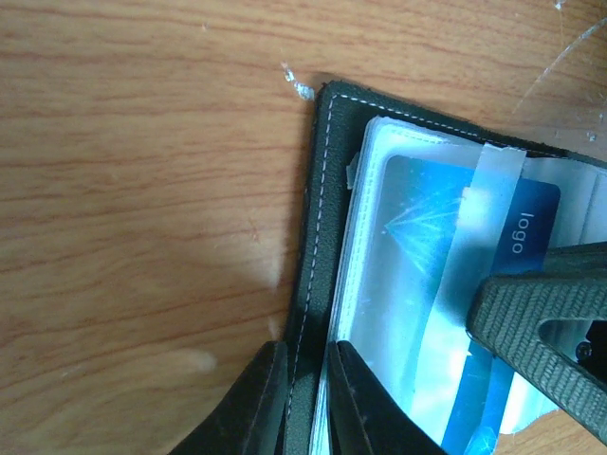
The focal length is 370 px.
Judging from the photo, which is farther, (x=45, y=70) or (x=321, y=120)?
(x=321, y=120)

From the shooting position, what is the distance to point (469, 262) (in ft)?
0.35

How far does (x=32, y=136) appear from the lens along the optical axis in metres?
0.07

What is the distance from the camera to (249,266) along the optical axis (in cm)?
9.0

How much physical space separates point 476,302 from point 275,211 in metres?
0.06

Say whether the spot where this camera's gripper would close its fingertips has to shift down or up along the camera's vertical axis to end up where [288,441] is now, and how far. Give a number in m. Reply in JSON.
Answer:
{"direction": "down", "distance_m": 0.023}

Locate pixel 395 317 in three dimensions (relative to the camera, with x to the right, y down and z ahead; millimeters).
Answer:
(27, 25, 103)

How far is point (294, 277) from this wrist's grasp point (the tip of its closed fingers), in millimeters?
22

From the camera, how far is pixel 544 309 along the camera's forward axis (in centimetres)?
8.7

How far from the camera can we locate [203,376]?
89 millimetres

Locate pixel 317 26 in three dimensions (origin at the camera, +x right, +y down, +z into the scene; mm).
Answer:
(4, -49, 89)

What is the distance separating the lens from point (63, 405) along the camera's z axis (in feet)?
0.25

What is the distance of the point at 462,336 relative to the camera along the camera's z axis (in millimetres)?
112

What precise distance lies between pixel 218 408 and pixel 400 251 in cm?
6.1

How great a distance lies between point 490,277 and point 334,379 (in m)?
0.05

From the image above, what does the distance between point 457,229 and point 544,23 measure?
0.09 meters

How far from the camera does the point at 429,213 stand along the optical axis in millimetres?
101

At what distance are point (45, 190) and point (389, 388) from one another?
9.8cm

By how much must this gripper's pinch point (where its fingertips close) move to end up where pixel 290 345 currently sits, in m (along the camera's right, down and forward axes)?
(-0.004, -0.005, 0.001)

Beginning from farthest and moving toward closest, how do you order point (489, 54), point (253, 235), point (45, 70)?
point (489, 54) > point (253, 235) > point (45, 70)

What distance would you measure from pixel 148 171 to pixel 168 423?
5.9 centimetres

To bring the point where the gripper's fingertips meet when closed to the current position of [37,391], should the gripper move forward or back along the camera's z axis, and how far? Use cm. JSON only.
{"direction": "back", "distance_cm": 2.1}

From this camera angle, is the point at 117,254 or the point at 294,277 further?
the point at 294,277

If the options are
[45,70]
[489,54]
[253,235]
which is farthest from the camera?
[489,54]

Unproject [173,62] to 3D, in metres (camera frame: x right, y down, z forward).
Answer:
(-0.026, -0.034, 0.076)

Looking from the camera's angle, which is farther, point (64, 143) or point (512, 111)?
point (512, 111)

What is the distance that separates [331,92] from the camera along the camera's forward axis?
0.294ft
